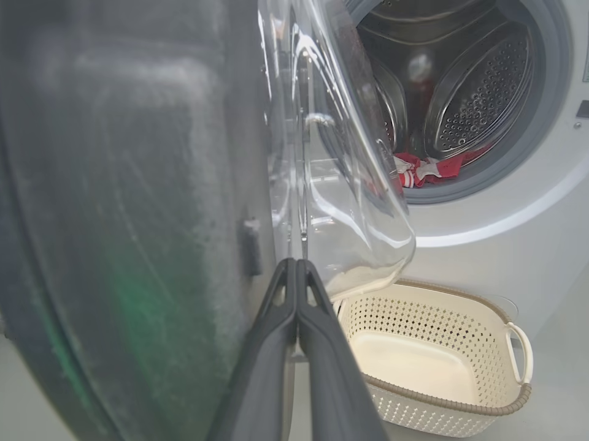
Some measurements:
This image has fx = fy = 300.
1. Give me the depth of the point at <445, 278>.
Its depth is about 53.5 cm.
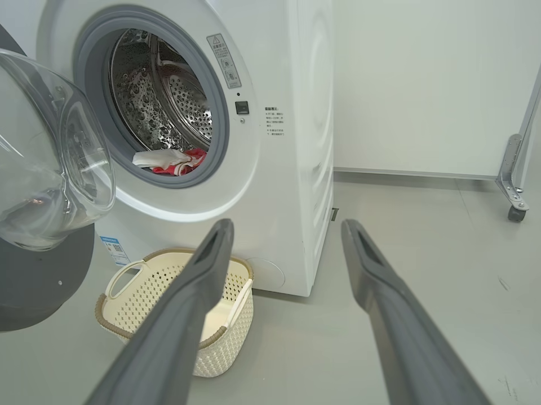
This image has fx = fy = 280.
2. Give me the depth of the point at <211, 180>.
Its depth is about 56.2 cm.
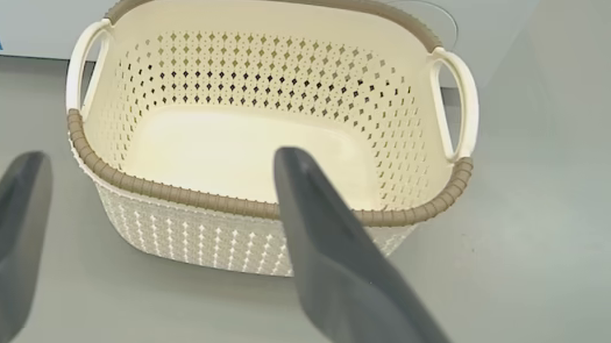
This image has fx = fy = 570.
3. Give me the depth of the point at <476, 69>.
Its depth is about 60.4 cm.
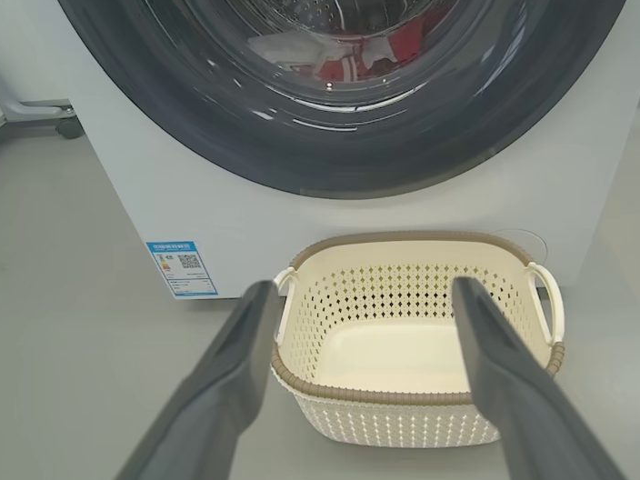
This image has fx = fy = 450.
4. Give me the depth of the clothes at <395, 45>.
Its depth is about 44.4 cm.
